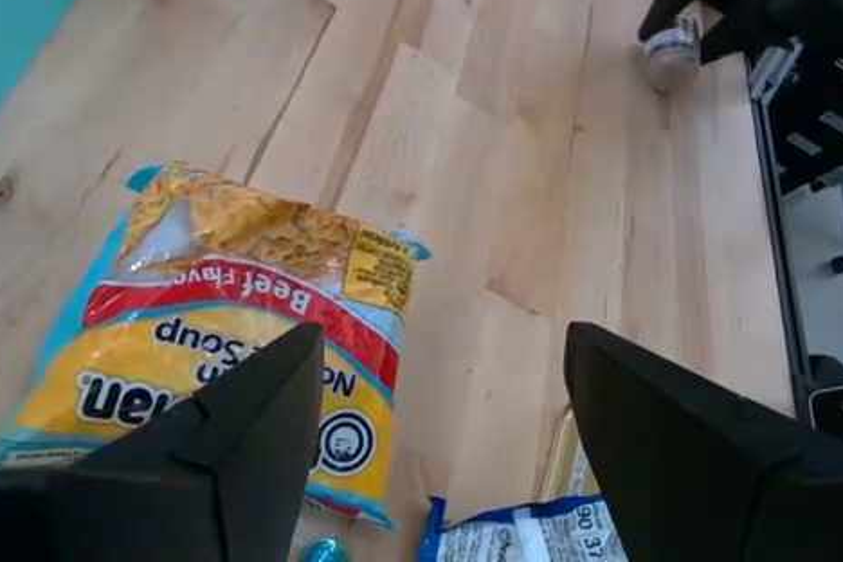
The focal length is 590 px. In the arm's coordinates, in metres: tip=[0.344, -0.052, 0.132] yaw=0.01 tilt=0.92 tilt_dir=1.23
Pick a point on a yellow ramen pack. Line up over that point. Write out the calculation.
Yellow ramen pack: pixel (229, 263)
Spot straight below the gripper: (268, 456)
Gap right in the picture ≈ -0.031 m
Gap up in the picture ≈ 0.054 m
Picture right, in the arm's axes = (cos(yaw), sin(yaw)) = (cos(0.01), sin(0.01)) = (1.000, 0.010)
Picture up, in the arm's axes = (-sin(yaw), cos(yaw)) = (-0.010, 1.000)
Move = gap right · picture right + gap up · picture up = -0.031 · (1.000, 0.010) + 0.054 · (-0.010, 1.000) = (-0.032, 0.054) m
Goal = tip + move = (0.344, -0.052) + (-0.032, 0.054) = (0.312, 0.002) m
Length of the move = √((-0.032)² + 0.054²) = 0.063 m
Lined up before moving (within 0.02 m)? 0.063 ≥ 0.02, so no
